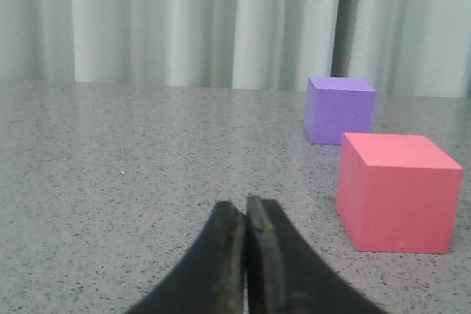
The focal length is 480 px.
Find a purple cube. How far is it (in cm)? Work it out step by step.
Pixel: (338, 102)
Opposite edges: (306, 109), (372, 112)
Span in the image = √((372 - 306)² + (112 - 109)²) = 66 px
True span ≈ 6.6 cm
Depth = focal length × true span / span in the image = 480 × 6.6 / 66 = 48.0 cm
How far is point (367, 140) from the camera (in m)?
0.34
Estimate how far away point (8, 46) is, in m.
0.67
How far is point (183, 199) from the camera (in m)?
0.36
